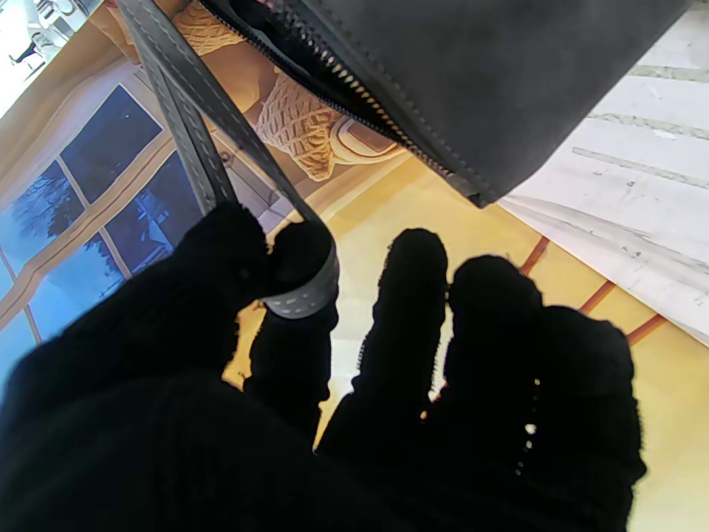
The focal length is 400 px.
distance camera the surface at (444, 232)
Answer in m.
0.580m

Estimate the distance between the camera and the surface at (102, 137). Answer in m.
0.837m

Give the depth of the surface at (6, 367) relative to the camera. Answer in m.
0.679m

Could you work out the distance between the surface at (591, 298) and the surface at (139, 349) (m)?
0.563m

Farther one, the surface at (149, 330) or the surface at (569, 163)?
the surface at (569, 163)

